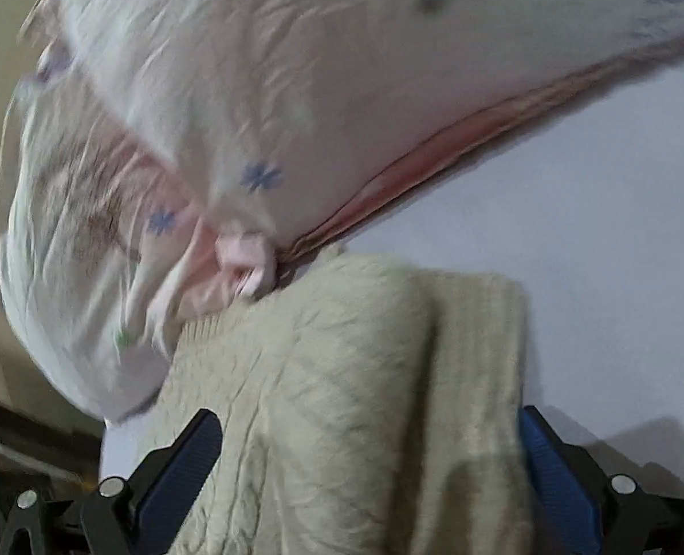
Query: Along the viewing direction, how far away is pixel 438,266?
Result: around 0.176 metres
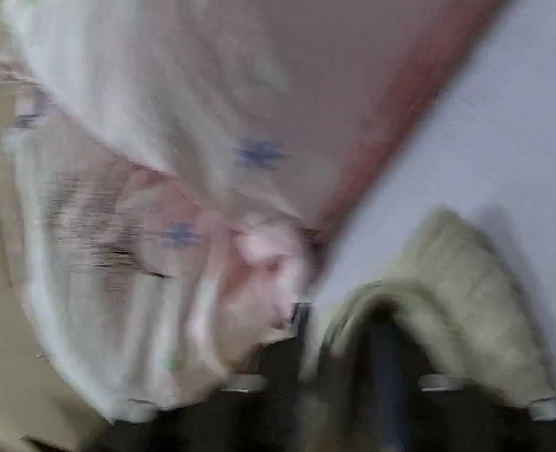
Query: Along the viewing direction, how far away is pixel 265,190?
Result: around 0.232 metres
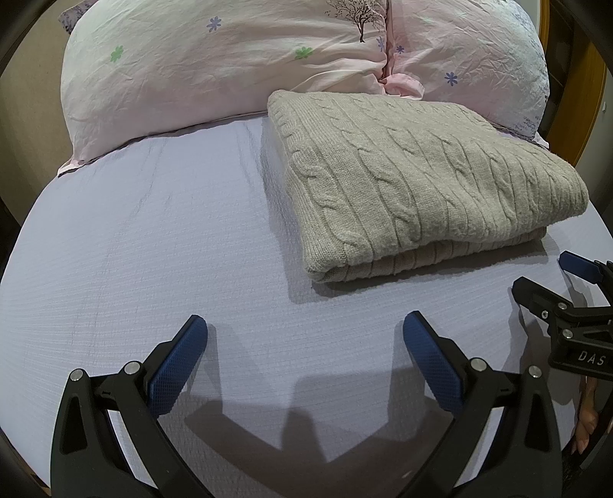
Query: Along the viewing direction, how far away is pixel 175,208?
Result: around 0.161 metres
